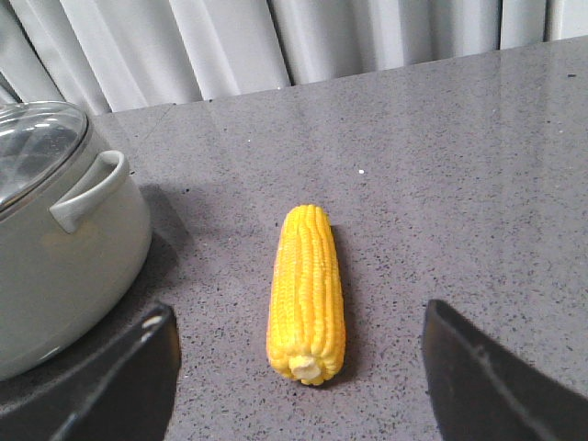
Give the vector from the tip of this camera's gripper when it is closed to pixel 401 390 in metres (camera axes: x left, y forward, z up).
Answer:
(-0.064, 0.163, -0.079)

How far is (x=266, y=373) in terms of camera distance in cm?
31.3

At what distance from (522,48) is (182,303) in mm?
536

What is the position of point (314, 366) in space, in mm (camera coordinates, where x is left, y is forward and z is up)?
(-10, 275, -94)

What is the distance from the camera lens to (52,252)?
337 millimetres

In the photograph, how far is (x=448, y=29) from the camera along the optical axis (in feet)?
2.148

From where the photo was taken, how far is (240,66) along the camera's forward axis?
699 mm

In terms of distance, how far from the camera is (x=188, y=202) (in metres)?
0.513

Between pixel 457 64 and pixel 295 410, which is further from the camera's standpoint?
pixel 457 64

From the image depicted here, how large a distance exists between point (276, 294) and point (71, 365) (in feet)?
0.614

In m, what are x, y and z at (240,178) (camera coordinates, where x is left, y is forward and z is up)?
(0.067, 0.525, 0.038)

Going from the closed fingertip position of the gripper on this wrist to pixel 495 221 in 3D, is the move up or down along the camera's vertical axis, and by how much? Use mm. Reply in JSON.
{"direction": "up", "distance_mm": 23}

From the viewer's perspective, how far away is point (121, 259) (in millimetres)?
397

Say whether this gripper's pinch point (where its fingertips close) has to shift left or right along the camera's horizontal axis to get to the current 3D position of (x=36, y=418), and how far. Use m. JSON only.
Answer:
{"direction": "left", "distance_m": 0.041}

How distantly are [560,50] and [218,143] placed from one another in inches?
17.75

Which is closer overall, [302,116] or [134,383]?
[134,383]

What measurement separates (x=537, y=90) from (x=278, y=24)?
0.366 meters

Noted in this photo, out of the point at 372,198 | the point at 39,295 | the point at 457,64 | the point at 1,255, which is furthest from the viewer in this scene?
the point at 457,64

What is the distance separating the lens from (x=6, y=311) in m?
0.326

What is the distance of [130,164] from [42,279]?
31.5 centimetres

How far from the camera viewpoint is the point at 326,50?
67.5 centimetres

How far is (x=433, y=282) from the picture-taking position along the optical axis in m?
0.338

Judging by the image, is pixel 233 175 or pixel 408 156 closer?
pixel 408 156

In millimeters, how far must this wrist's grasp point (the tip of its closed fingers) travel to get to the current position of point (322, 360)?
171

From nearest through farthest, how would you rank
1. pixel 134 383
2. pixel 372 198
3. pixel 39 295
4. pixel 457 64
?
pixel 134 383 → pixel 39 295 → pixel 372 198 → pixel 457 64

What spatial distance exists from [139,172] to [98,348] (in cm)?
28.8

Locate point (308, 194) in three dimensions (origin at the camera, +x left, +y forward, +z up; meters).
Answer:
(-0.011, 0.466, 0.017)
